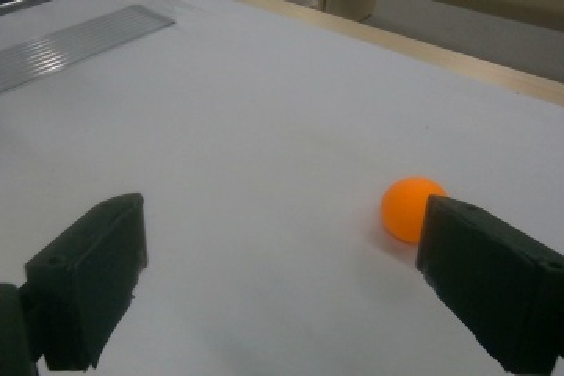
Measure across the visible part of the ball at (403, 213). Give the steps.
Real size ≈ 4.2 cm
Opposite edges: (391, 236), (424, 177)
Apparent size = √((424 − 391)² + (236 − 177)²) = 68 px
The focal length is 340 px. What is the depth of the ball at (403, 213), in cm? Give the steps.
Depth = focal length × real size / apparent size = 340 × 4.2 / 68 = 21.0 cm
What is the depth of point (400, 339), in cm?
18.2
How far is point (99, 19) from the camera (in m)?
0.46
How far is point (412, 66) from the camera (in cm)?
37.4
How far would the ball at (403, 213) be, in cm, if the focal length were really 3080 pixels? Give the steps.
Depth = focal length × real size / apparent size = 3080 × 4.2 / 68 = 190.2 cm
